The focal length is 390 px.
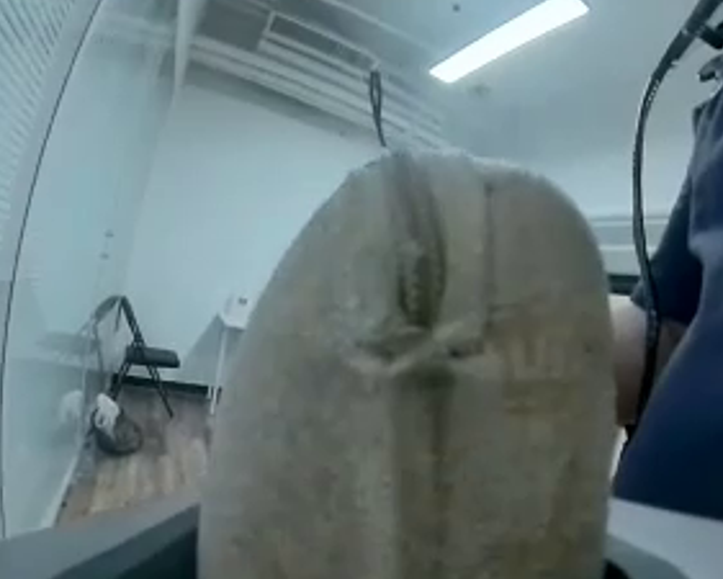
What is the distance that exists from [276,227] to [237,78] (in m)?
1.369

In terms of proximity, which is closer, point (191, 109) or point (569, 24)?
point (569, 24)

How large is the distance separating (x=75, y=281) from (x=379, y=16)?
2.856 meters

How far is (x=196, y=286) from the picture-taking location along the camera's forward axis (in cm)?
309.2

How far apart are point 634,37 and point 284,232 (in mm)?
3208

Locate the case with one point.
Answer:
(402,469)

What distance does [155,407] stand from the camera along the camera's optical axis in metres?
2.676

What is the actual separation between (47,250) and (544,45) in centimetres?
336.6

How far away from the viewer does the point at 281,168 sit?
3.342 meters

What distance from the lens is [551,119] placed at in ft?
10.609

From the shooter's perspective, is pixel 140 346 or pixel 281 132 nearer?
pixel 140 346

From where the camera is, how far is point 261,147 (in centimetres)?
322.4

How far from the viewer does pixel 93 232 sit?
1.430 meters

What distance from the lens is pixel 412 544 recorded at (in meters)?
0.063

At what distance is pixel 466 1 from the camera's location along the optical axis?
7.804ft

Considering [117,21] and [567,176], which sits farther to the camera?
[567,176]

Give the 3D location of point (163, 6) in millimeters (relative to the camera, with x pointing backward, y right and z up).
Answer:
(-1387, -874, 1266)

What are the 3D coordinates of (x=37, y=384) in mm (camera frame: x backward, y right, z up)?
(-983, -1011, -300)
